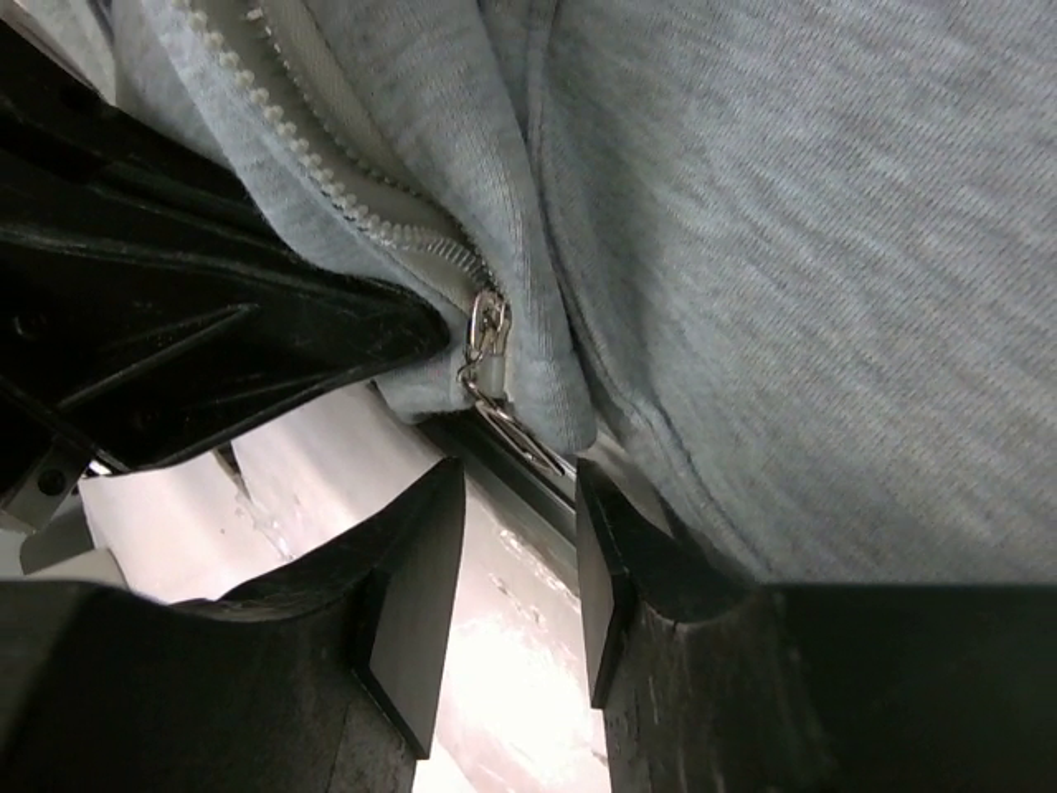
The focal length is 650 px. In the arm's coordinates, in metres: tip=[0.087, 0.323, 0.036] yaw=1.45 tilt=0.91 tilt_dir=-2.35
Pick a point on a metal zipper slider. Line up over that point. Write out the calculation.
Metal zipper slider: pixel (486, 322)
Going straight down, the gripper lands at: (556, 457)
Gap right in the image: about 0.001 m
Gap up in the image: about 0.037 m
Image right, in the arm's axes = (cos(yaw), sin(yaw)) = (cos(1.45), sin(1.45)) = (0.121, 0.993)
Image up, in the arm's axes = (-sin(yaw), cos(yaw)) = (-0.993, 0.121)
Move = gap right * image right + gap up * image up = 0.001 * (0.121, 0.993) + 0.037 * (-0.993, 0.121) = (-0.037, 0.005) m
Goal = tip + move = (0.087, 0.323) + (-0.037, 0.005) = (0.050, 0.328) m
Length of the move = sqrt((-0.037)^2 + 0.005^2) = 0.037 m
Lined up already (within 0.02 m)? 0.037 >= 0.02, so no
